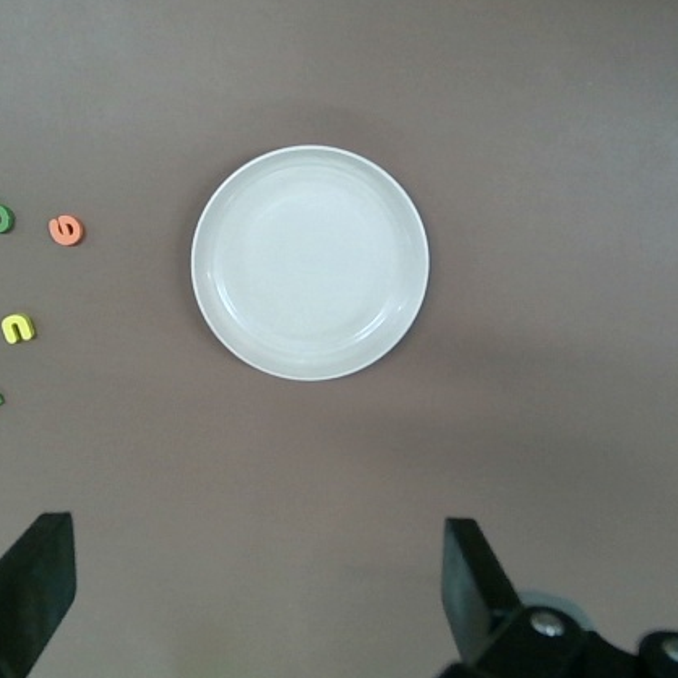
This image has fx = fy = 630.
[INFO] L/R of the beige plate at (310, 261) w.r.t. gripper: Right
